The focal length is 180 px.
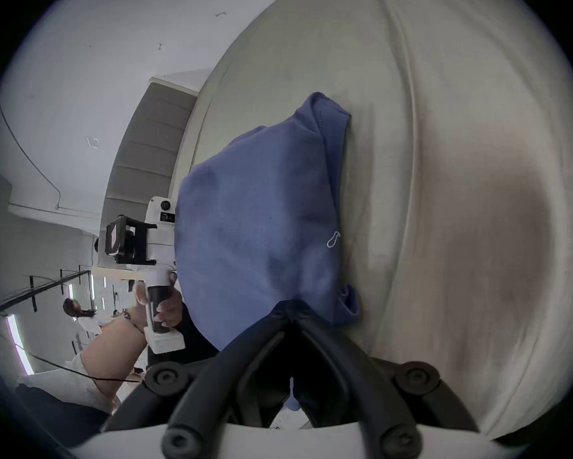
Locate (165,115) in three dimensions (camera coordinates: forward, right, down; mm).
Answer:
(781, -719, -670)

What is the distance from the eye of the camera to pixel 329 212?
10.4 centimetres

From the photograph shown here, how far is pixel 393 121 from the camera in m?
0.076

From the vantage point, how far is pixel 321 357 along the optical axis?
0.200 feet

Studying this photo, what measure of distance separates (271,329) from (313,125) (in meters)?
0.120

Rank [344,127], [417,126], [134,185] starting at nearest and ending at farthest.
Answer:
[417,126]
[344,127]
[134,185]

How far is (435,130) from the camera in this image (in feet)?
0.195

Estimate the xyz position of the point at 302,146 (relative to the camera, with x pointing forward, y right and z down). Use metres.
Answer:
(0.102, 0.009, -0.050)

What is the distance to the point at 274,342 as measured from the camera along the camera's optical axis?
0.071 m

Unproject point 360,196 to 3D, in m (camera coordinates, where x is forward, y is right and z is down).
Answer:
(0.091, 0.040, -0.018)

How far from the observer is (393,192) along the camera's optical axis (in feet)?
0.253

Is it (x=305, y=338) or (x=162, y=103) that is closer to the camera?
(x=305, y=338)

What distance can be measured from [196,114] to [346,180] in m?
0.810

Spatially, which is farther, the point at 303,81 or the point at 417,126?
the point at 303,81

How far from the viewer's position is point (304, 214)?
0.332 feet

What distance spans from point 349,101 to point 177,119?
3.813 ft

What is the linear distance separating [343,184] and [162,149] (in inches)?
42.13

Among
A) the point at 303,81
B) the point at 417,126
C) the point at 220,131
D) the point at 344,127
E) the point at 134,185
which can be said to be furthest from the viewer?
the point at 134,185

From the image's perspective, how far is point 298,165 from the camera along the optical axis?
0.102 meters

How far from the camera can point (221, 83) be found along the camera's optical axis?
39.8cm

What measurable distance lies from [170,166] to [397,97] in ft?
3.460
